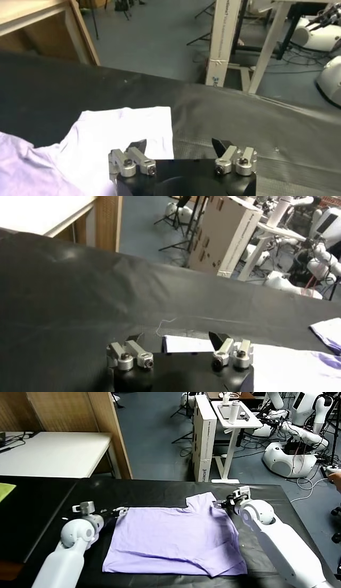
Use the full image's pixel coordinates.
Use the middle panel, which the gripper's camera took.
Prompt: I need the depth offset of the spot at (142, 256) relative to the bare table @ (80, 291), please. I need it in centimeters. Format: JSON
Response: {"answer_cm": 180}

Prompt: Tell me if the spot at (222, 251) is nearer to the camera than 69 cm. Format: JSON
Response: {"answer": false}

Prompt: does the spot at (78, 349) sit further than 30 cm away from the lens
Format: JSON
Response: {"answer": false}

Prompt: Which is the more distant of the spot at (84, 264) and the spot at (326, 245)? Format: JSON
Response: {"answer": "spot at (326, 245)"}

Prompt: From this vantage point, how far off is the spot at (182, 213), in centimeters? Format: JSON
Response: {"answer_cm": 329}

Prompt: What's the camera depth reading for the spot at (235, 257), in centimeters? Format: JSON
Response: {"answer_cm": 117}

